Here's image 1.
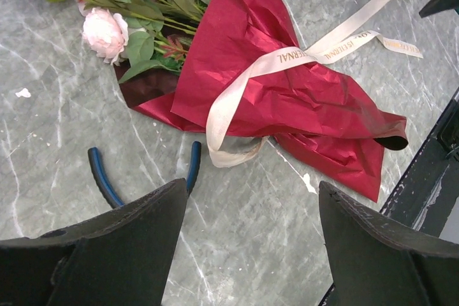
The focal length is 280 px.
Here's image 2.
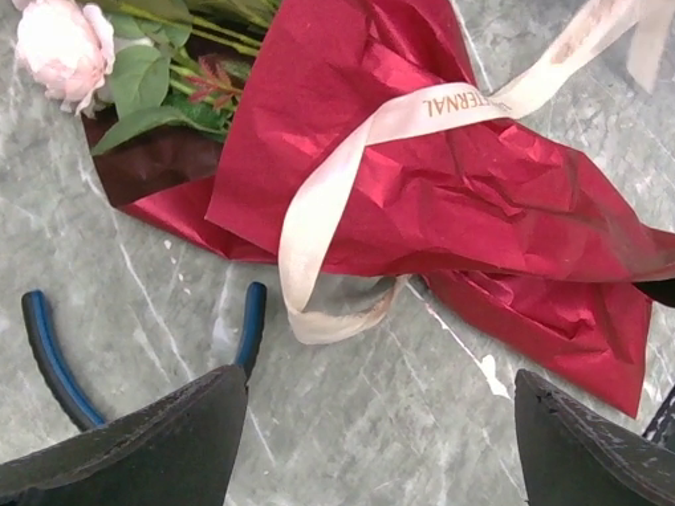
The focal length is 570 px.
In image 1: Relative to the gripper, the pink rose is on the left.
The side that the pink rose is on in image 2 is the left.
